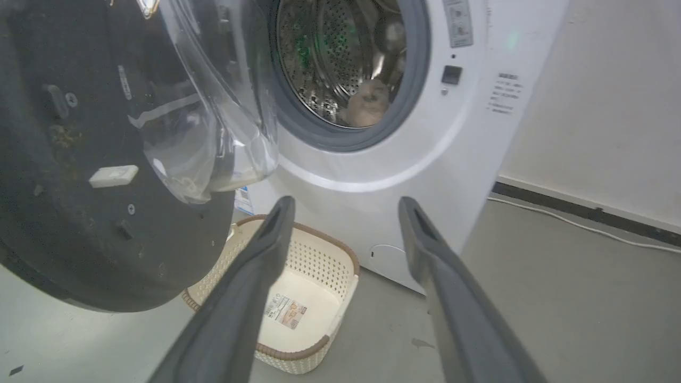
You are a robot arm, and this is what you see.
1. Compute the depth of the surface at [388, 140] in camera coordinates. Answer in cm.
43.6 cm.
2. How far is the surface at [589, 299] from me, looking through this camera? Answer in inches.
23.4 in.
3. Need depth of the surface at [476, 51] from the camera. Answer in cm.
31.0 cm.
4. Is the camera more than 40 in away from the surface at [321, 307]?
No.
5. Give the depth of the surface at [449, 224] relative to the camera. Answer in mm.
440 mm.
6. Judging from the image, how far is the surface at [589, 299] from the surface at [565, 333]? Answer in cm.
13.8 cm.
